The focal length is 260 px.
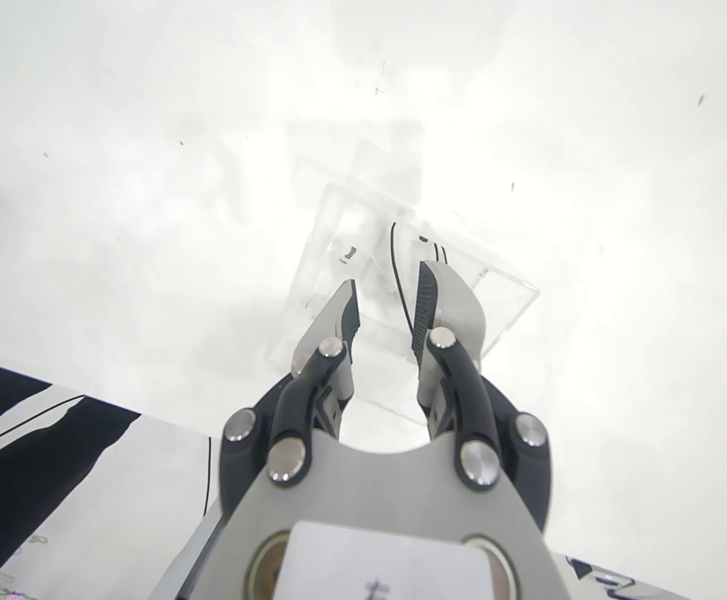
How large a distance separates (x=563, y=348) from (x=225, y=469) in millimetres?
179

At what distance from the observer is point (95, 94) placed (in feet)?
0.395

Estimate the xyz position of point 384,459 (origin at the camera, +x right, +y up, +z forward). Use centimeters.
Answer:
(0.0, -4.3, 6.1)

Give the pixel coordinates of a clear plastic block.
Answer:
(341, 238)

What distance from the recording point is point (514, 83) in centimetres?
10.7

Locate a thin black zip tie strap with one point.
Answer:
[395, 268]

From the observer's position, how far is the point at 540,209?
0.415 feet

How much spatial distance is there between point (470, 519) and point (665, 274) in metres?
0.164

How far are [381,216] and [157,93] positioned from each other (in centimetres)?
11.9

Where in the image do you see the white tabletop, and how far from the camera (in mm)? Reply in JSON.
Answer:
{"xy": [169, 142], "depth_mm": 127}

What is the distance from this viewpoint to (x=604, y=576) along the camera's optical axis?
0.278m

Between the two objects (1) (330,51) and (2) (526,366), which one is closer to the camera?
(1) (330,51)

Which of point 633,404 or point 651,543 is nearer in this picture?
point 633,404

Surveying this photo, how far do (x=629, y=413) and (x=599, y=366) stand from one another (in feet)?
0.167

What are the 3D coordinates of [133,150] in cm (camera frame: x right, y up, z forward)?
(-12.9, 6.7, 13.0)

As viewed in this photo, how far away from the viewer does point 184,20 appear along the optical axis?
10.7cm

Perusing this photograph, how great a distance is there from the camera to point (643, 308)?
0.143 metres

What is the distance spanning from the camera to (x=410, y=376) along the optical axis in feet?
0.580

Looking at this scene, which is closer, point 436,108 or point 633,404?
point 436,108

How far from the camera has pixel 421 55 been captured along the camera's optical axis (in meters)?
0.106
